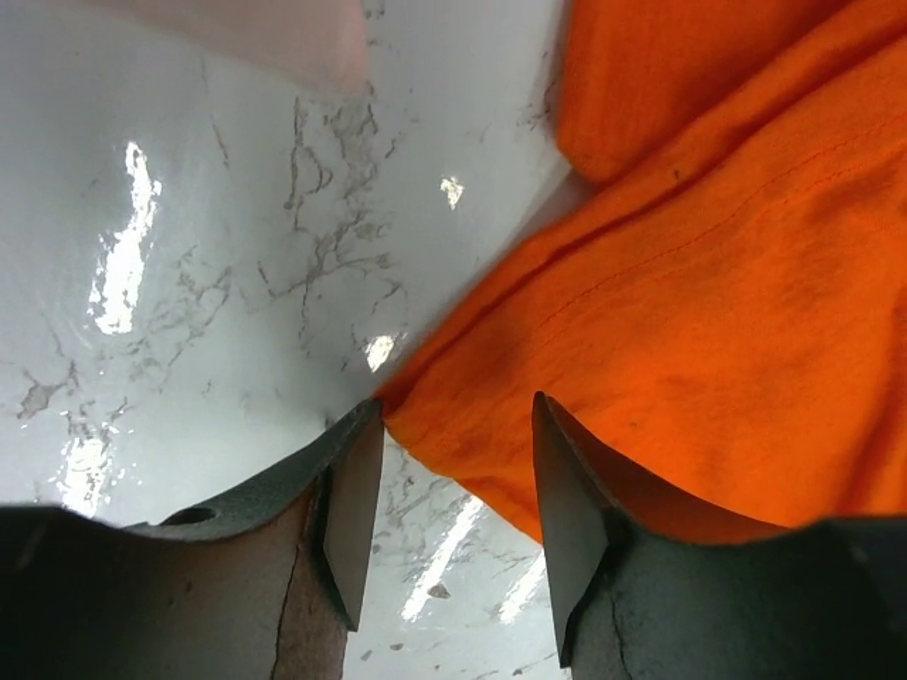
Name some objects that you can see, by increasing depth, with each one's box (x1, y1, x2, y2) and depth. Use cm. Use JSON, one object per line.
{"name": "pale pink object", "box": [82, 0, 367, 92], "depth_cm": 10.5}
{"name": "orange cloth", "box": [380, 0, 907, 538], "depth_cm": 15.7}

